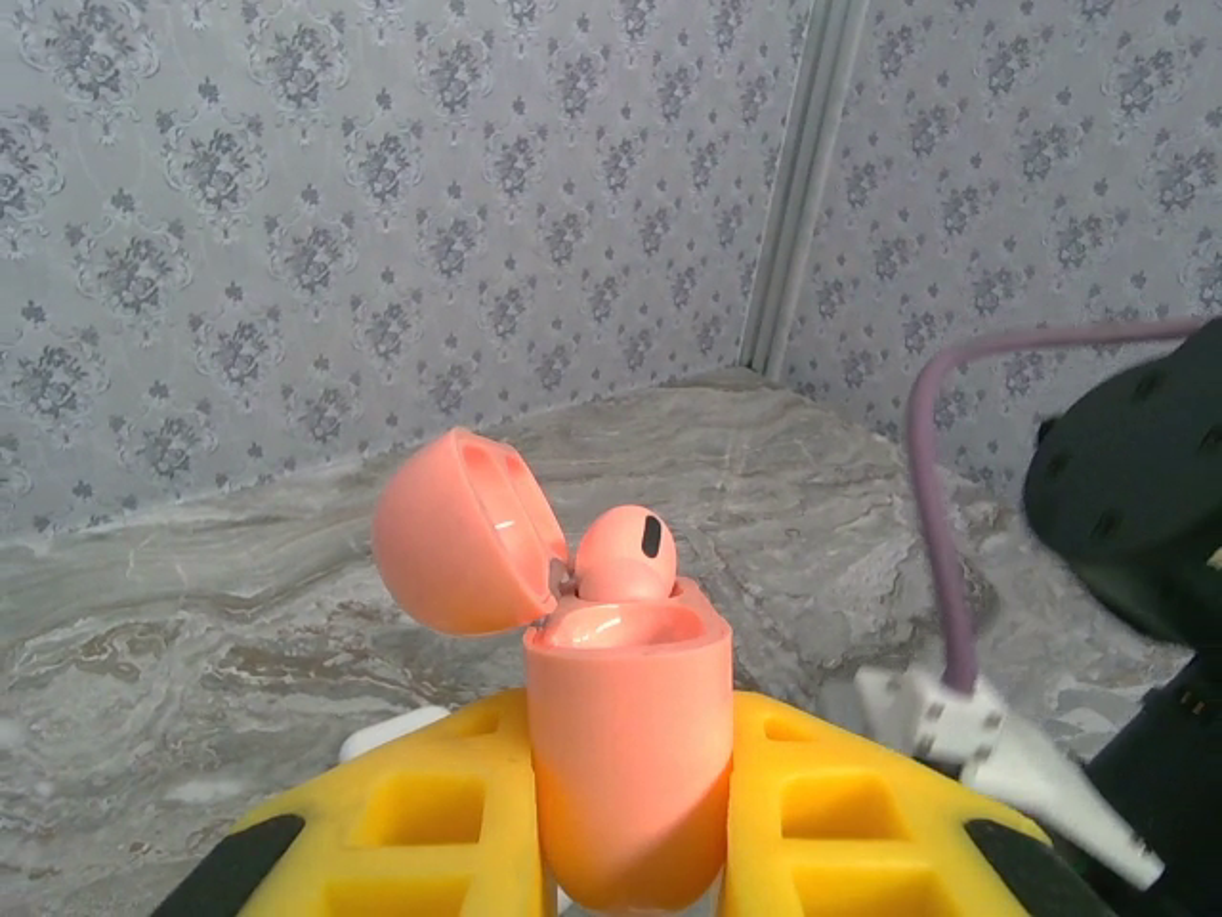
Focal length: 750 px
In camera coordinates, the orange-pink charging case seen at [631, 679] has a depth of 7 centimeters.
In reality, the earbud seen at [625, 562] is 1 centimeter wide.
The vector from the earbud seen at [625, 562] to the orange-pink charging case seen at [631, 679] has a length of 2 centimeters.
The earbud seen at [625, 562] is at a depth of 8 centimeters.
